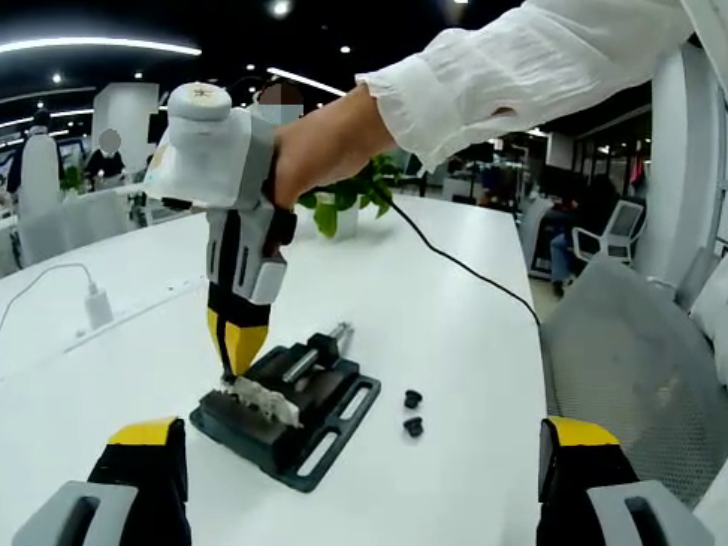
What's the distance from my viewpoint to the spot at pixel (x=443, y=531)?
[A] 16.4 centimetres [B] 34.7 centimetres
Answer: [A]
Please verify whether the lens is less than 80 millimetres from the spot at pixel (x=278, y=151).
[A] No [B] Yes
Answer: [A]
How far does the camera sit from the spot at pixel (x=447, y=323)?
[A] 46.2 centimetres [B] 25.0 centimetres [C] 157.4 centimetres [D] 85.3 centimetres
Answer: [A]
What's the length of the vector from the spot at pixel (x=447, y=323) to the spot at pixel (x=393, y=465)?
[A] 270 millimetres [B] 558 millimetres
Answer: [A]
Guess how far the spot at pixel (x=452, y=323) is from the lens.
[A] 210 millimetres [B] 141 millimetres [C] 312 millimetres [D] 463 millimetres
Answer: [D]
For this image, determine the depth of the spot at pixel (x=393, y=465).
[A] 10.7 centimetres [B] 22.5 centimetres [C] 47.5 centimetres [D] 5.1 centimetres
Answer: [B]
